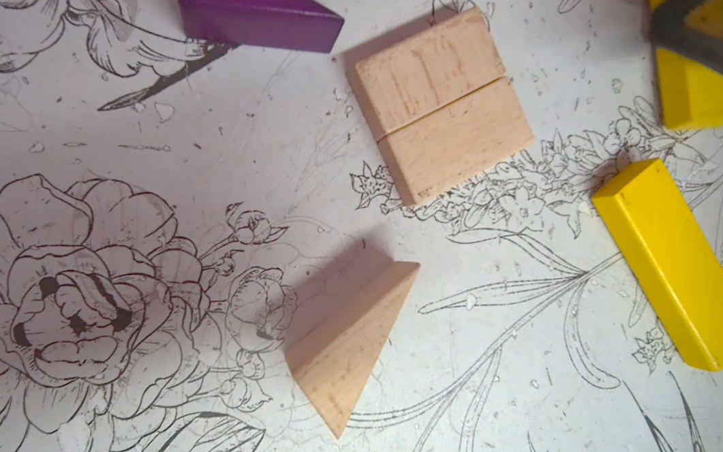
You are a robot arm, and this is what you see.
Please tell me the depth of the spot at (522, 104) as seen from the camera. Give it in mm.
217
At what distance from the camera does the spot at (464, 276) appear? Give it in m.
0.205
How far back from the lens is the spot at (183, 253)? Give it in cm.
17.6
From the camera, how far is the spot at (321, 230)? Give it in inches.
7.5
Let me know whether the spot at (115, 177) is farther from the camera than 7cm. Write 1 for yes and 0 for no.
1
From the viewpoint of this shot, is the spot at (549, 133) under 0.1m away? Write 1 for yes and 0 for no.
0
